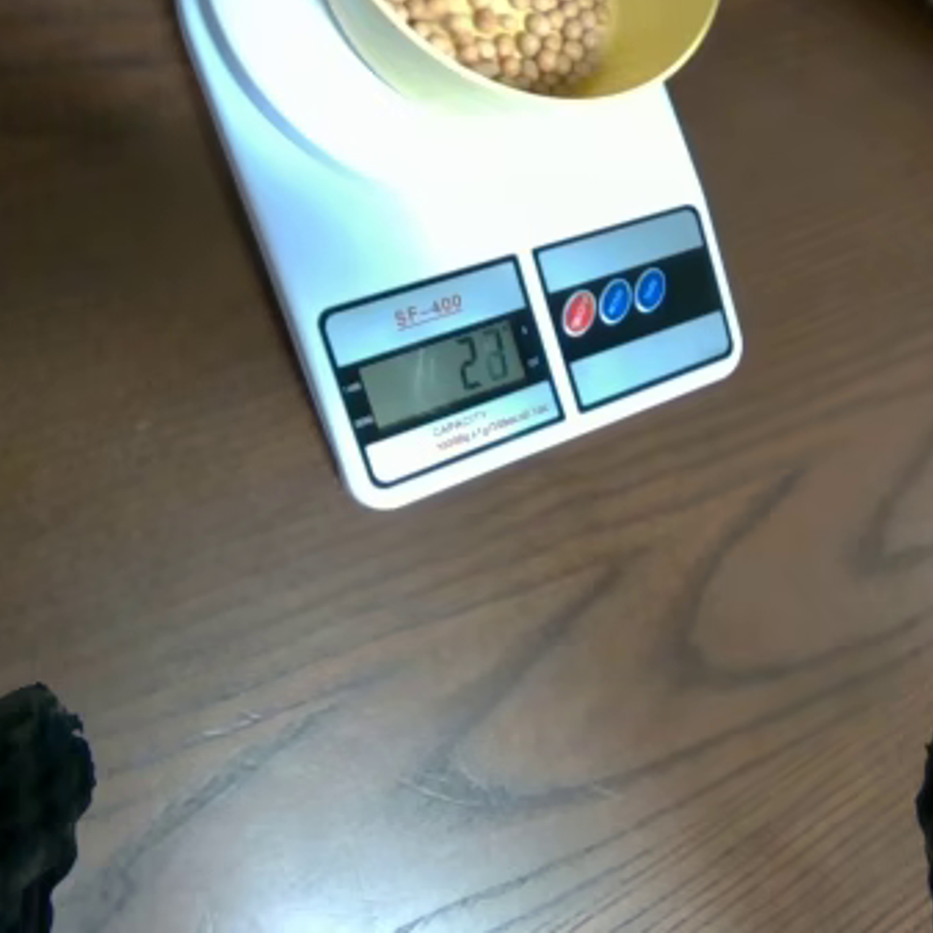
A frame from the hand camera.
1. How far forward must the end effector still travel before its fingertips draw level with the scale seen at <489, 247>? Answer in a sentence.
The approach-axis offset between the TCP and the scale seen at <489, 247> is 20.9 cm.
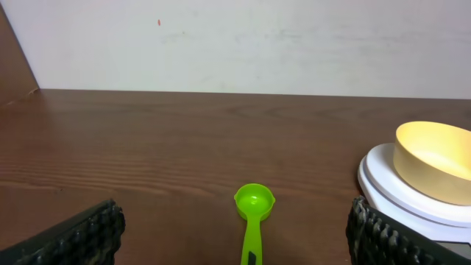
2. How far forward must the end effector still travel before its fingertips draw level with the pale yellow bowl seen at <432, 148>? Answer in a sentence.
The approach-axis offset between the TCP and the pale yellow bowl seen at <432, 148> is 20.7 cm.
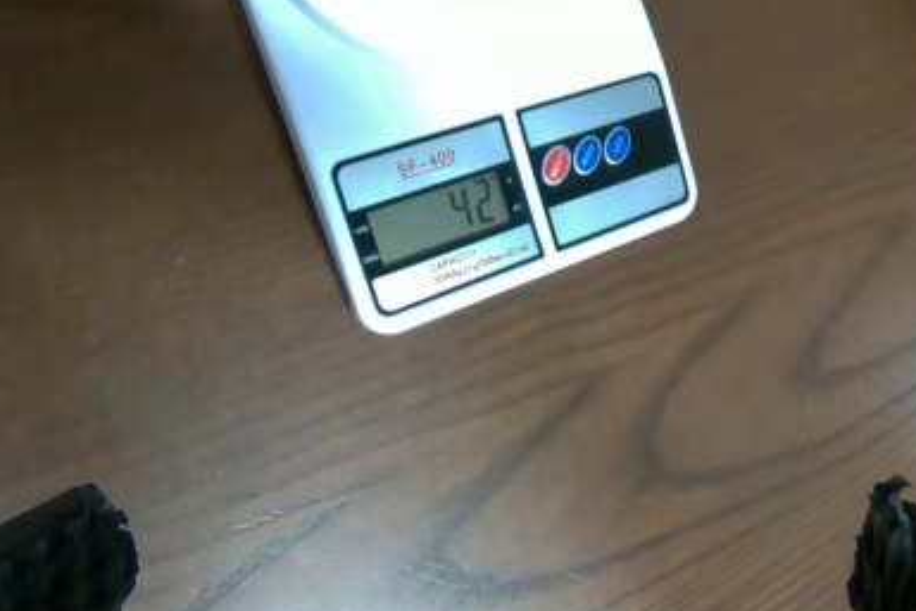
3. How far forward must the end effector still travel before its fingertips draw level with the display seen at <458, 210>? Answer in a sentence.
The approach-axis offset between the TCP and the display seen at <458, 210> is 18.9 cm.
